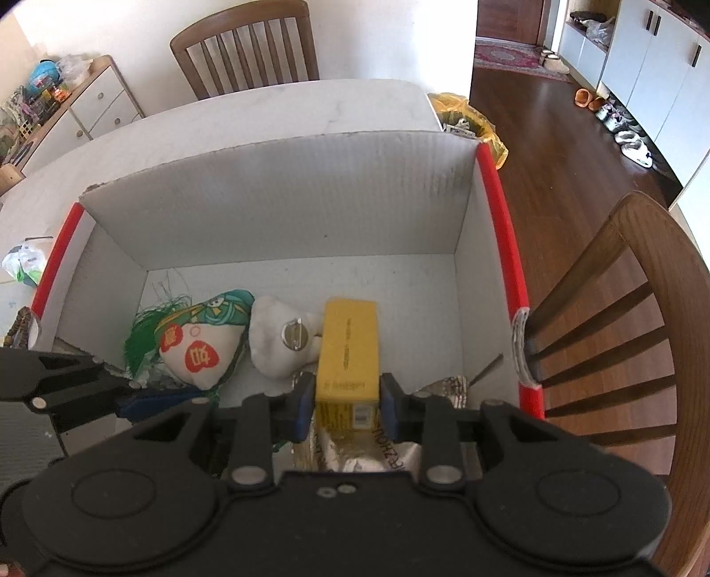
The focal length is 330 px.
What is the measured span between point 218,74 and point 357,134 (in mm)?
1088

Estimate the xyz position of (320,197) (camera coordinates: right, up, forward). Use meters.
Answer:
(-0.017, 0.064, 0.194)

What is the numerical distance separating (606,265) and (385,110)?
1.086 ft

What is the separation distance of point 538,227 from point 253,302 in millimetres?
1251

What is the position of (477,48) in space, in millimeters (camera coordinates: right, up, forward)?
(964, 1898, 1773)

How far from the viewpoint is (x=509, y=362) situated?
0.116 metres

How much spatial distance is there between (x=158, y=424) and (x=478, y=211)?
166 millimetres

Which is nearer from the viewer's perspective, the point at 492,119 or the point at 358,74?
the point at 358,74

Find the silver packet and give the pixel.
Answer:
(355, 452)

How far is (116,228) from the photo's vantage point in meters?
0.212

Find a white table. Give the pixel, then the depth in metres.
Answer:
(266,116), 0.355 metres

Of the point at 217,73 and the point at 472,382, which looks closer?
the point at 472,382

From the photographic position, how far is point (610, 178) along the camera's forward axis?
1197mm

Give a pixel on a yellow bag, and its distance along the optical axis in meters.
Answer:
(470, 119), 0.996 meters

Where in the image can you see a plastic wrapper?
(22, 262)

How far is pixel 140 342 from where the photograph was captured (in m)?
0.236

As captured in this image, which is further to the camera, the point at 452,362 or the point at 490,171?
the point at 452,362

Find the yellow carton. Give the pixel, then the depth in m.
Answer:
(350, 341), 0.150 m

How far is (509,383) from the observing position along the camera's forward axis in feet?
0.378

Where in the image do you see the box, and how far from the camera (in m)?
[289,199], 0.196 m

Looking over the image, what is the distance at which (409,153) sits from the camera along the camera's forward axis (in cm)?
15.8

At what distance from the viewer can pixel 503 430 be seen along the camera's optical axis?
2.87 inches

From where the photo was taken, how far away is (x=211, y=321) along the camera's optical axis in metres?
0.197
